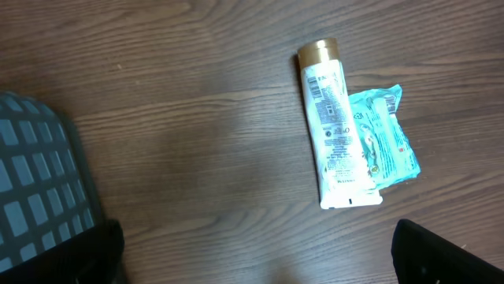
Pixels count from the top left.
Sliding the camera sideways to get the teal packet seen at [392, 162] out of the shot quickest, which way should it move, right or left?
left
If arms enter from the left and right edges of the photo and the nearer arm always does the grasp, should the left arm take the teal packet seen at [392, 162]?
no
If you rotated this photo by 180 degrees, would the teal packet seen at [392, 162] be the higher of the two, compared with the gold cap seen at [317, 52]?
yes
